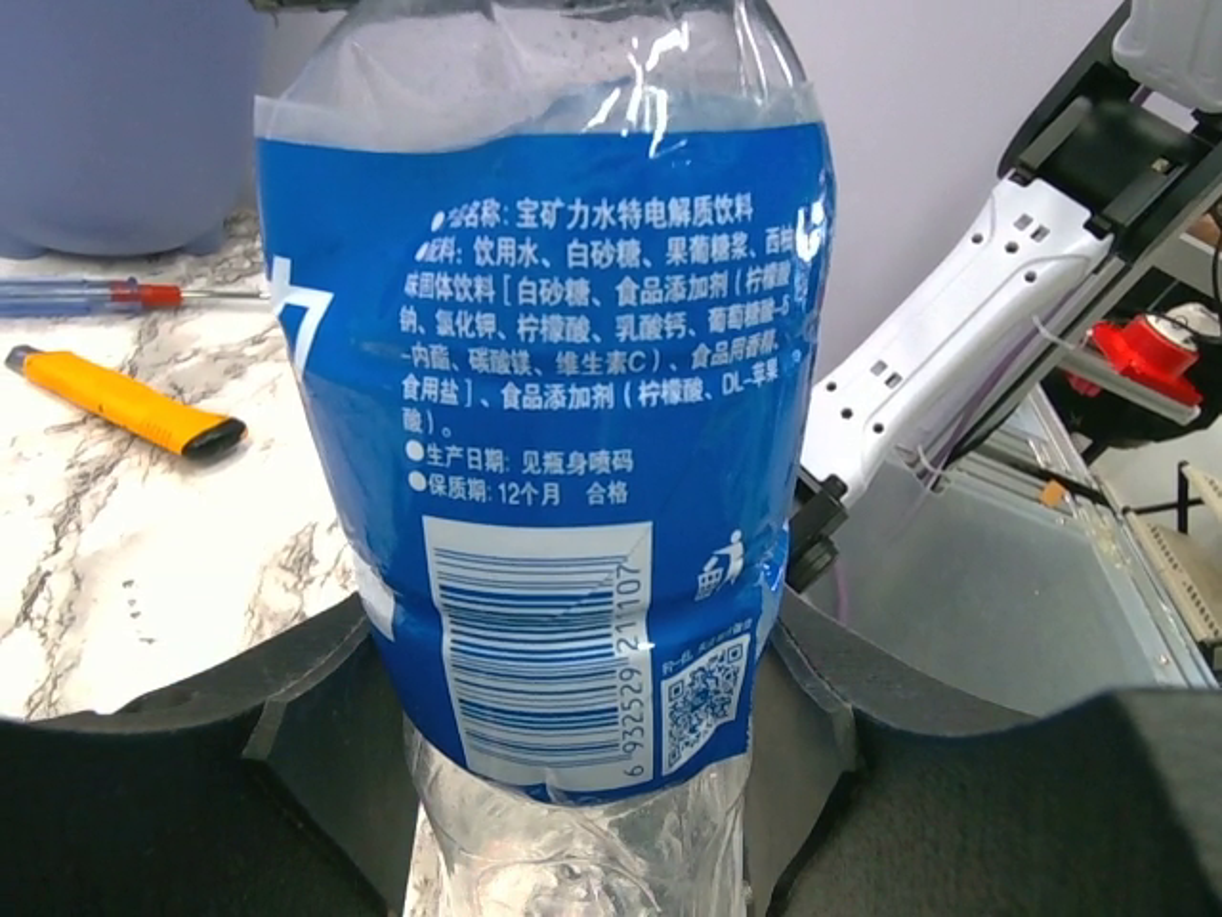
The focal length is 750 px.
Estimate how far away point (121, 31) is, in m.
0.417
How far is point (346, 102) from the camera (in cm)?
6.3
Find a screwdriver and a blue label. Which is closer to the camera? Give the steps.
Screwdriver: pixel (27, 297), depth ≈ 46.7 cm
Blue label: pixel (554, 335), depth ≈ 6.4 cm
Comparison: 6.4 < 46.7
Closer to the camera: blue label
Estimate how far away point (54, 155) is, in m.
0.451
